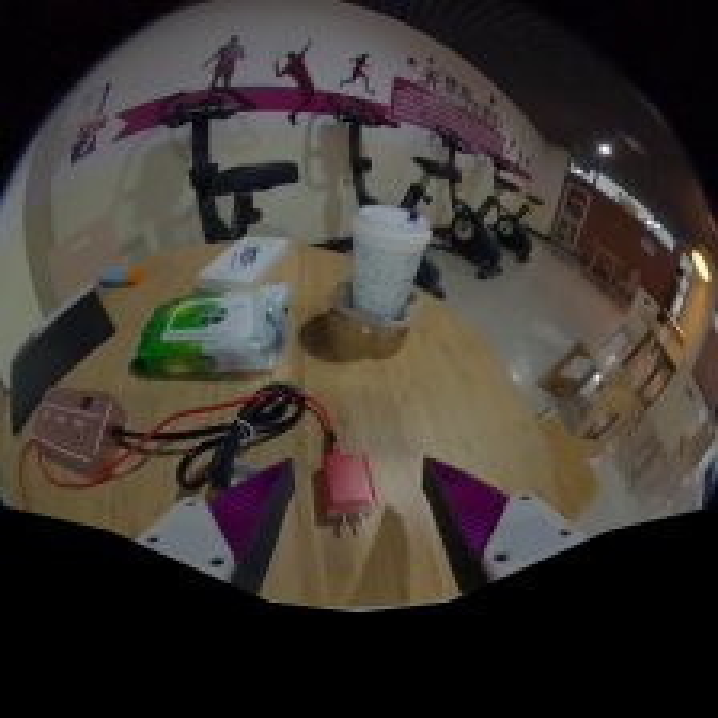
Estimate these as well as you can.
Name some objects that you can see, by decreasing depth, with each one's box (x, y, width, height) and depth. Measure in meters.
black exercise bike: [436, 125, 67, 154]; 2.667 m
wooden chair: [535, 343, 64, 54]; 1.433 m
wooden chair: [535, 410, 64, 109]; 0.582 m
white box: [196, 237, 92, 55]; 0.426 m
green wet wipes pack: [128, 282, 160, 96]; 0.272 m
white paper cup: [353, 205, 80, 116]; 0.266 m
black coiled cable: [115, 381, 190, 109]; 0.250 m
red charger plug: [324, 455, 54, 64]; 0.193 m

